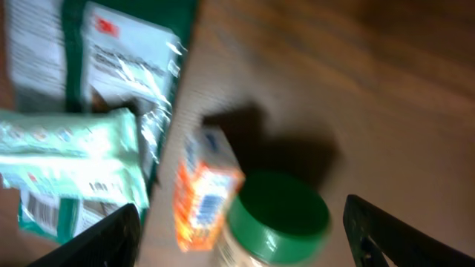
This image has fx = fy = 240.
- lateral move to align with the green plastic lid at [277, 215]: right by 2.6 centimetres
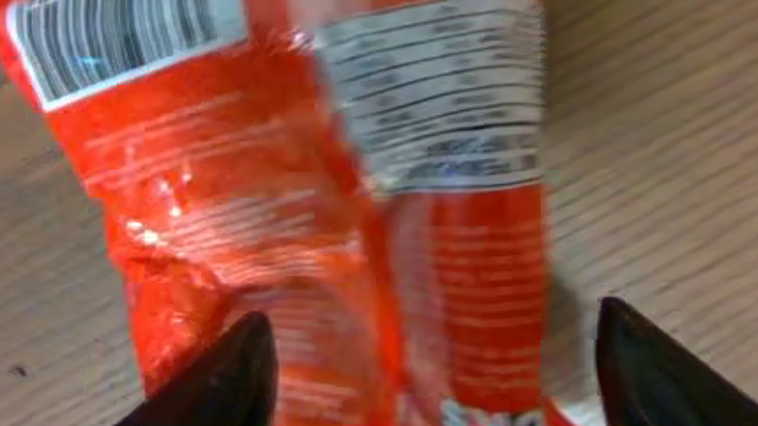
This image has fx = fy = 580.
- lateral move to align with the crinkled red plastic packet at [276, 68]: left by 2.3 centimetres
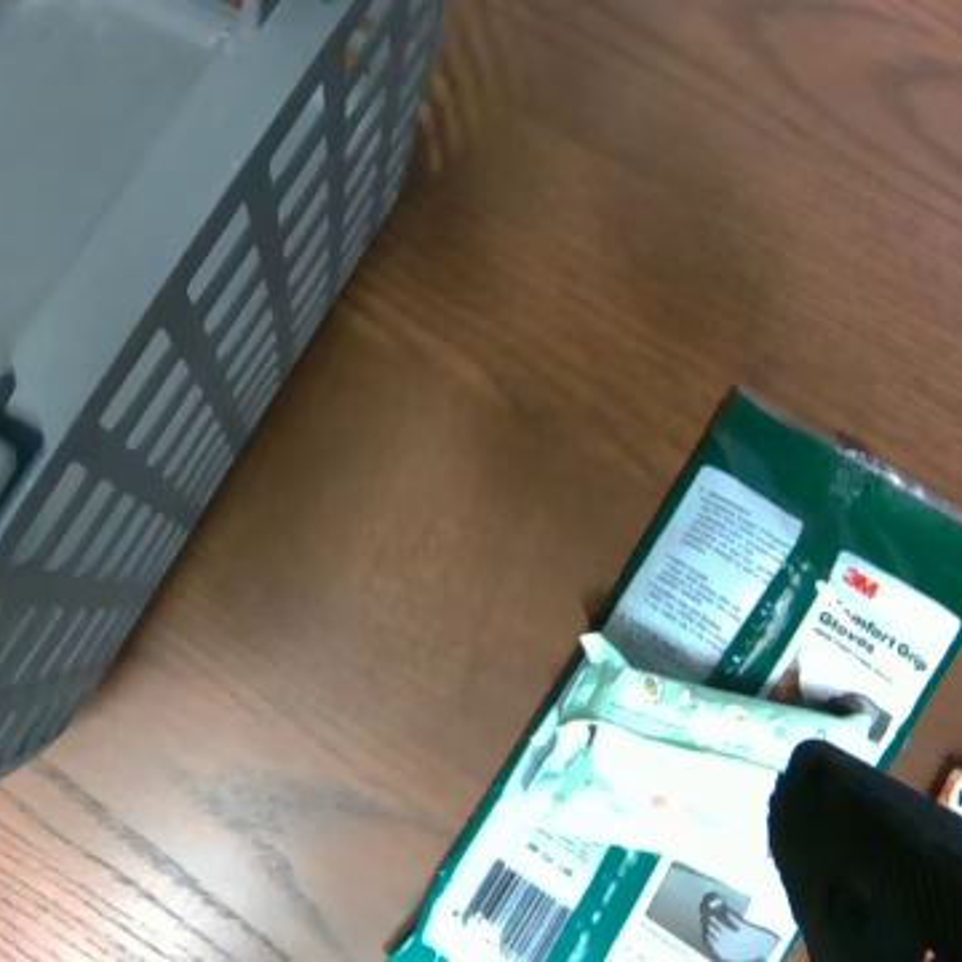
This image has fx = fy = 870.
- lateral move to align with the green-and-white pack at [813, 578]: right by 19.7 centimetres
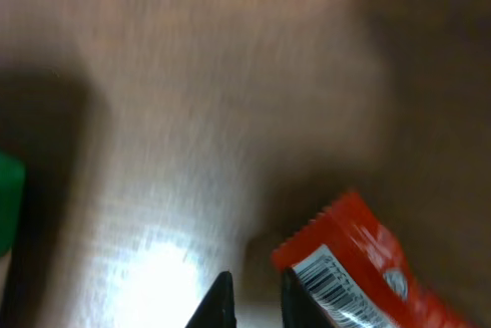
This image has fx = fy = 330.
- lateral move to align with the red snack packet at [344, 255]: right by 2.8 centimetres
